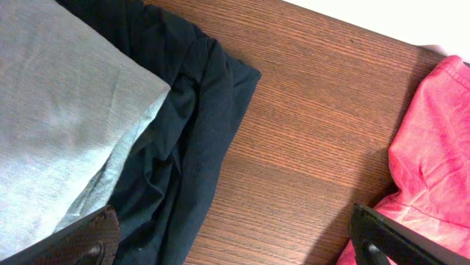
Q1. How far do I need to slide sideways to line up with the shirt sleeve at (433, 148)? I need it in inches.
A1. Best guess: 7.5 in right.

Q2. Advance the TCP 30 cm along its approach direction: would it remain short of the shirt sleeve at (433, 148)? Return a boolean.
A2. False

